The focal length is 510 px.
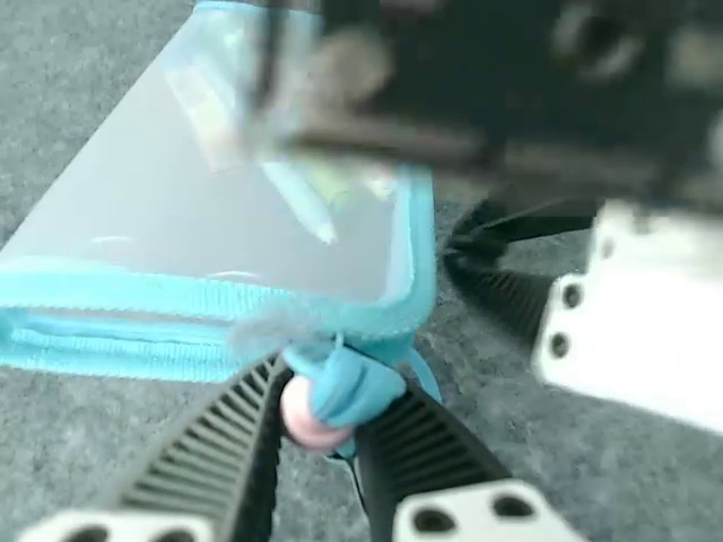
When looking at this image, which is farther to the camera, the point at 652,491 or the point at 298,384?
the point at 652,491

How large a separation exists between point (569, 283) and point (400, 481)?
0.237 feet

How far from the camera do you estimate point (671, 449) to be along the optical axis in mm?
183

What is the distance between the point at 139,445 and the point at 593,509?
0.169 m

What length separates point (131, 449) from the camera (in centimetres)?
19.9

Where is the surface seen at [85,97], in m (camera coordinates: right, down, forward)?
(-0.146, -0.093, 0.272)

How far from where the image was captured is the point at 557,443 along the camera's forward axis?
0.614 ft

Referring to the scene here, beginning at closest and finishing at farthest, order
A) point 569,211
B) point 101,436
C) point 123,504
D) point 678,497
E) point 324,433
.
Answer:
point 123,504 → point 324,433 → point 569,211 → point 678,497 → point 101,436

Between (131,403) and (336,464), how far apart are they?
0.086 metres

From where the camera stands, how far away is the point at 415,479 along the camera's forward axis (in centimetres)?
8.4

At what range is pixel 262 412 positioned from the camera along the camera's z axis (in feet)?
0.311

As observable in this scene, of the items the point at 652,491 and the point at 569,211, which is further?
the point at 652,491

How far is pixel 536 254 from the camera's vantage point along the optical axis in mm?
219

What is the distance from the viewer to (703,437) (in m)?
0.183

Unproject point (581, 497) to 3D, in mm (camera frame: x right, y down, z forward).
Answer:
(78, 79, 180)

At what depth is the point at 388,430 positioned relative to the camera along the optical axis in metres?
0.095

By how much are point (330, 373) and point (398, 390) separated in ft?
0.054

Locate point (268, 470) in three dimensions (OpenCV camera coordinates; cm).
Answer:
(-1.7, 3.6, 9.4)

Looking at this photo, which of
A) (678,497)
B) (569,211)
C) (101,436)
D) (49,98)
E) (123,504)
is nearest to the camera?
(123,504)

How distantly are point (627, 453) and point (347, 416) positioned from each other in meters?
0.140

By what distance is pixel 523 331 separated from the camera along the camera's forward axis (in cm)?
13.9

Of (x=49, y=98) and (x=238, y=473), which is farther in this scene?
(x=49, y=98)
